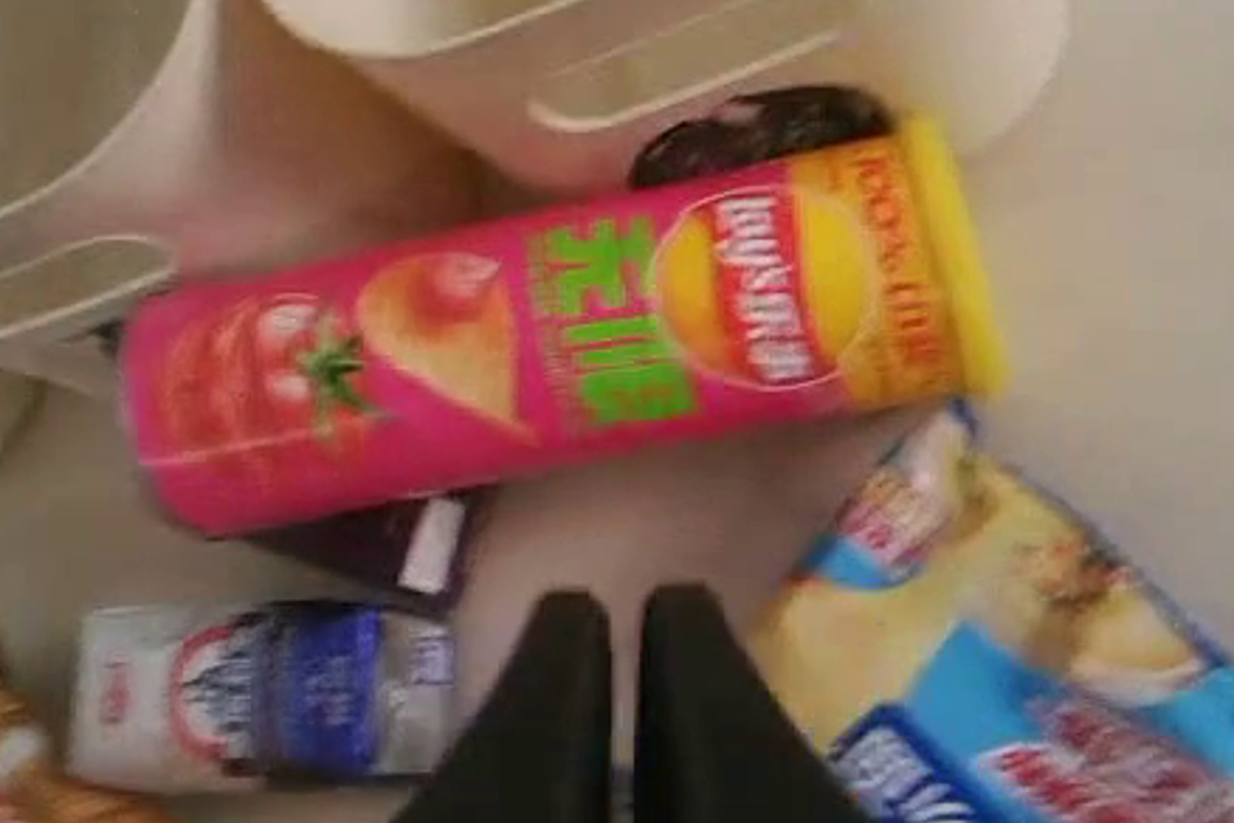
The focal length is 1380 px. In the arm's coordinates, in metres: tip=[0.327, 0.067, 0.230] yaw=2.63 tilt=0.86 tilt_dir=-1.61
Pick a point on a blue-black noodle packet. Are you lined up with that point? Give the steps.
Blue-black noodle packet: at (1083, 770)
Where the gripper would land if it went straight down: (1047, 800)
Offset right in the image ~ 0.007 m
Offset up in the image ~ 0.005 m
Image right, in the arm's axes = (cos(yaw), sin(yaw)) = (cos(2.63), sin(2.63)) = (-0.872, 0.490)
Image up, in the arm's axes = (-sin(yaw), cos(yaw)) = (-0.490, -0.872)
Move = offset right * image right + offset up * image up = 0.007 * (-0.872, 0.490) + 0.005 * (-0.490, -0.872) = (-0.009, -0.001) m
New position = tip + move = (0.327, 0.067) + (-0.009, -0.001) = (0.318, 0.066) m
Length of the move = sqrt((-0.009)**2 + (-0.001)**2) = 0.009 m
Lined up (within 0.02 m)? 0.009 < 0.02, so yes
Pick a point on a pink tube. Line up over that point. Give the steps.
Pink tube: at (553, 362)
Where the gripper would land if it went straight down: (1047, 800)
Offset right in the image ~ -0.093 m
Offset up in the image ~ 0.094 m
Image right, in the arm's axes = (cos(yaw), sin(yaw)) = (cos(2.63), sin(2.63)) = (-0.872, 0.490)
Image up, in the arm's axes = (-sin(yaw), cos(yaw)) = (-0.490, -0.872)
Move = offset right * image right + offset up * image up = -0.093 * (-0.872, 0.490) + 0.094 * (-0.490, -0.872) = (0.035, -0.128) m
New position = tip + move = (0.327, 0.067) + (0.035, -0.128) = (0.362, -0.061) m
Length of the move = sqrt(0.035**2 + (-0.128)**2) = 0.133 m
Lined up already (within 0.02 m)? 0.133 >= 0.02, so no
